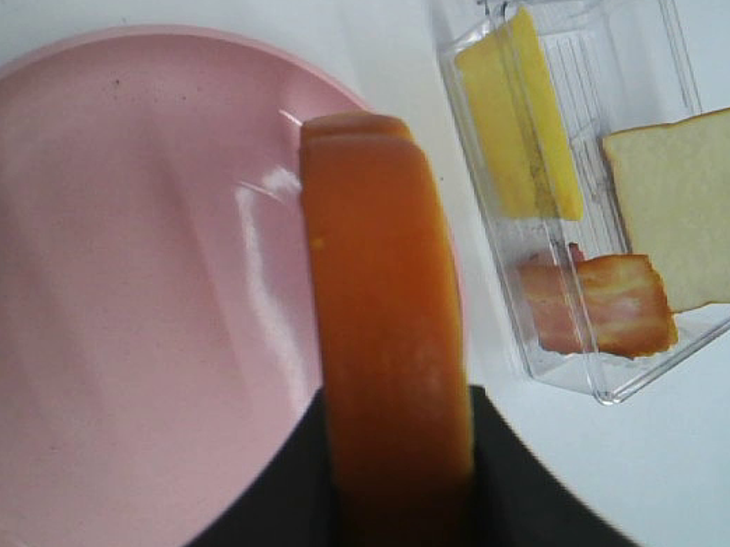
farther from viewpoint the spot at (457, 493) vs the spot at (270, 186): The spot at (270, 186).
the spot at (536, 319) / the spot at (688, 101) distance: 15 cm.
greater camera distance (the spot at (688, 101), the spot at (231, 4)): The spot at (688, 101).
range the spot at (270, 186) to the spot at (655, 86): 27 cm.
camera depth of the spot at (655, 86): 42 cm.
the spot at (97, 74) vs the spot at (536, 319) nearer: The spot at (97, 74).
